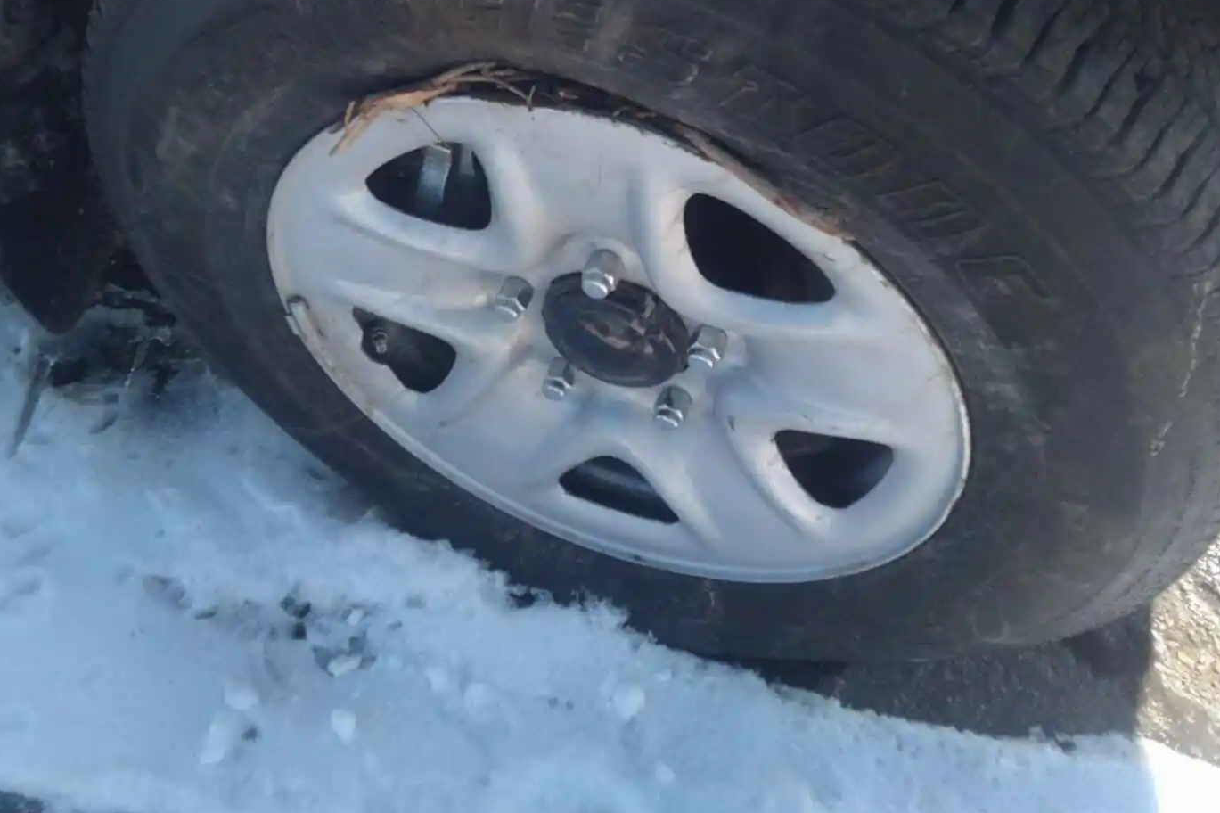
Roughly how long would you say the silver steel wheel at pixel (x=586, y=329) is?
1.7 feet
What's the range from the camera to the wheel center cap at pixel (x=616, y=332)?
4.3 feet
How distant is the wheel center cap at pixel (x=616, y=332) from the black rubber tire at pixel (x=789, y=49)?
0.9 feet
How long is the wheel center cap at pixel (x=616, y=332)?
0.3 feet
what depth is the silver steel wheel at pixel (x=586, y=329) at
4.3 feet
